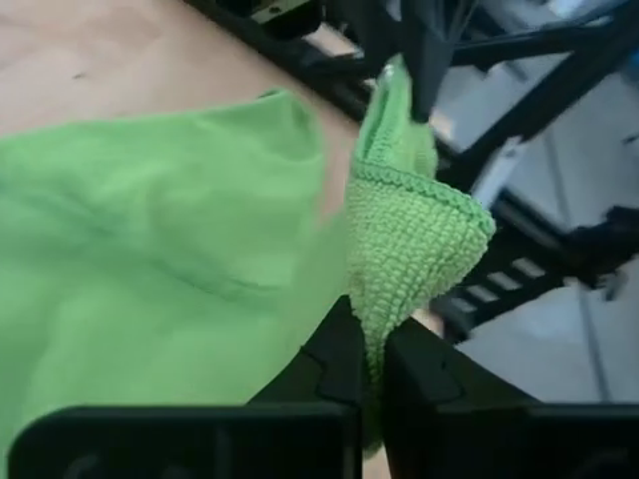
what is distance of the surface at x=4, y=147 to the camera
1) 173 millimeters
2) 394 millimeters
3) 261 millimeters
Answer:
3)
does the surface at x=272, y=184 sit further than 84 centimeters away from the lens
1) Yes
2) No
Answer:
2)
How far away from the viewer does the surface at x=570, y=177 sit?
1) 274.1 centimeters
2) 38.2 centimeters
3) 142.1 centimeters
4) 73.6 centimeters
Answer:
1)
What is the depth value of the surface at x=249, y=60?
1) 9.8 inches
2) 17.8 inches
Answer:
2)
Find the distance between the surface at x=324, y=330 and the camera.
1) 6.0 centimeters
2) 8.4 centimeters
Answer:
2)
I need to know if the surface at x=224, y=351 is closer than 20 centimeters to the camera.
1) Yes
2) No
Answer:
2)
